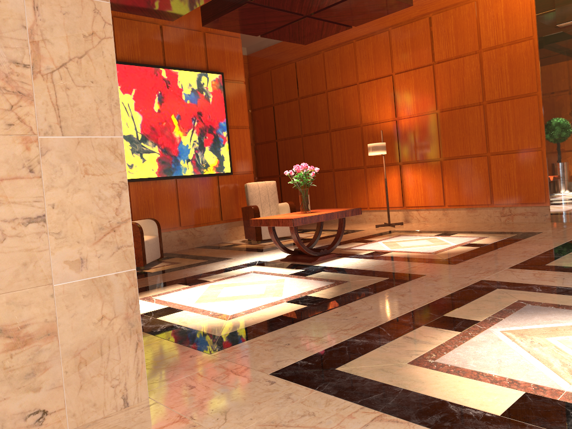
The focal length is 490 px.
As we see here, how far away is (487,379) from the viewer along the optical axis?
2.14m

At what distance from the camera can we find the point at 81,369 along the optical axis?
2049 millimetres

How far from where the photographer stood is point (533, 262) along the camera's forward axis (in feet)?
14.7

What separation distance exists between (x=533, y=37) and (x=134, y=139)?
5.95m

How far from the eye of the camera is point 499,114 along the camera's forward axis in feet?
24.7

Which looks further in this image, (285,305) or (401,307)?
(285,305)

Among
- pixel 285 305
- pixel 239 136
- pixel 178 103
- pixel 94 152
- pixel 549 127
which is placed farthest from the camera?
pixel 239 136

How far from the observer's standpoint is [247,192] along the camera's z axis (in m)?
8.19

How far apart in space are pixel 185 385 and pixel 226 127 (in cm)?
639

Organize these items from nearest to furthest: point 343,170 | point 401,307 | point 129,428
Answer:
point 129,428, point 401,307, point 343,170

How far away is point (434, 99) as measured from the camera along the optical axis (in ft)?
27.2

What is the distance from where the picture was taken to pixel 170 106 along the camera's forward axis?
767 centimetres

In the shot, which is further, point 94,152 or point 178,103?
point 178,103

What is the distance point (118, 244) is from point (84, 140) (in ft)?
1.54

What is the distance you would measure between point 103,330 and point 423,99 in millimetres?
7380

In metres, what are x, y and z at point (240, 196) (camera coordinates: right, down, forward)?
(-0.79, 0.04, 8.61)

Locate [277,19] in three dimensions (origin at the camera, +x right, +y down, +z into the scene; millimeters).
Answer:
(-117, -2540, 7167)

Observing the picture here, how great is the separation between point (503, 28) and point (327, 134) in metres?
3.83

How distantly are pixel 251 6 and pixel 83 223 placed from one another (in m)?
5.19

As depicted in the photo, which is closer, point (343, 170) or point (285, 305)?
point (285, 305)

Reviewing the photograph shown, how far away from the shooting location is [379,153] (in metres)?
8.20

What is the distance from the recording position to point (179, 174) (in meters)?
7.72

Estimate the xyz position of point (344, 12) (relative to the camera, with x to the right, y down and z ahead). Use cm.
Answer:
(84, -263, 713)
